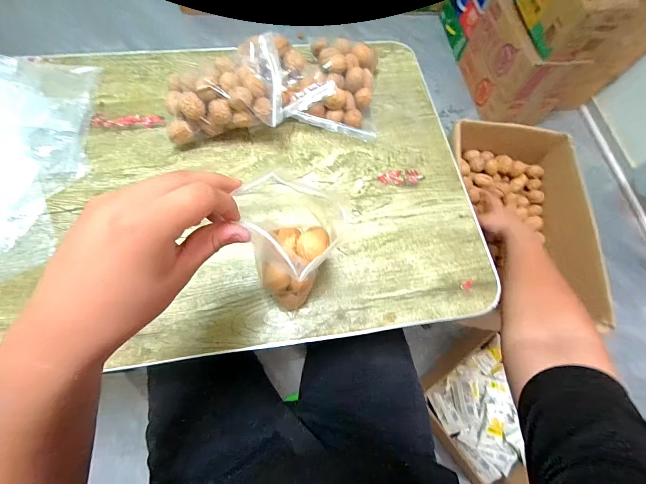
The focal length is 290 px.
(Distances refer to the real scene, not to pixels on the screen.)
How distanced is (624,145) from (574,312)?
5.802 feet

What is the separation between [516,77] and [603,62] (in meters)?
0.37

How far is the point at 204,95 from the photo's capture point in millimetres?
410

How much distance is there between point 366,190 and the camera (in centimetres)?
44.8

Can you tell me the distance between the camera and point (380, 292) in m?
0.39

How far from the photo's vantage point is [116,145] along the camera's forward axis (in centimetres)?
45.8

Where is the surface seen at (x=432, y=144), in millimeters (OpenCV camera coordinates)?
(185, -165, 486)

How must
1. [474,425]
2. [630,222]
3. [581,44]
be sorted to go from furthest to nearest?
[630,222], [581,44], [474,425]

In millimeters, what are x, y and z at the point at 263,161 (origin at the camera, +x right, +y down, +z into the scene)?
(-96, -128, 461)

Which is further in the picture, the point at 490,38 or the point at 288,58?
the point at 490,38

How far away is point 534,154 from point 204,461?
0.88 metres

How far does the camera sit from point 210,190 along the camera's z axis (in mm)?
178

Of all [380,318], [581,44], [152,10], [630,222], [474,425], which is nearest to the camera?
[380,318]

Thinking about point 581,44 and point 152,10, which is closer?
point 581,44

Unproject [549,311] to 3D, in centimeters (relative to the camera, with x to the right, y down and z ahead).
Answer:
(27.0, 8.3, 34.3)

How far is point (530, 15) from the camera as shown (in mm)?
1204

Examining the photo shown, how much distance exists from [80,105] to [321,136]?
0.40 metres

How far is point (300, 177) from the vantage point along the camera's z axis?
1.480 feet

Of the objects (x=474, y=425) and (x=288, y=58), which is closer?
(x=288, y=58)

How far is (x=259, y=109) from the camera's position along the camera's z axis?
418mm

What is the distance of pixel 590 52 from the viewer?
1.19 meters

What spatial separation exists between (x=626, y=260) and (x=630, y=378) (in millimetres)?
527

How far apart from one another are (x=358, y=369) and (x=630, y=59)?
5.897 ft
